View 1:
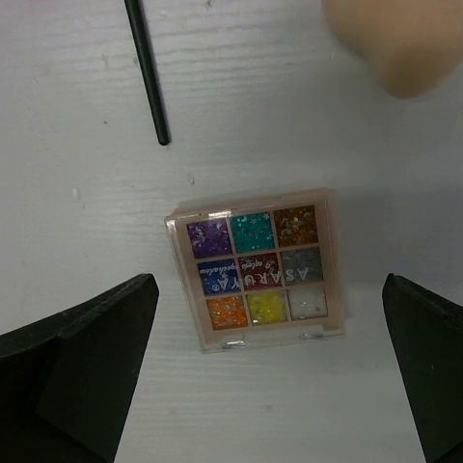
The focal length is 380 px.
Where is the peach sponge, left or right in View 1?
right
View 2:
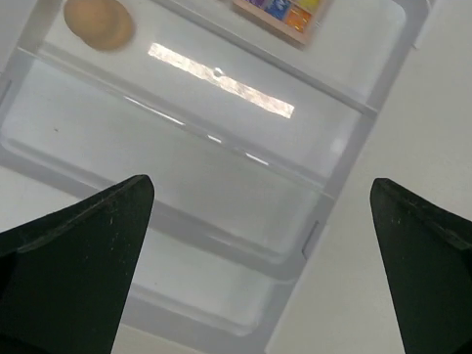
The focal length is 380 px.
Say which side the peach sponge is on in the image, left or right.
left
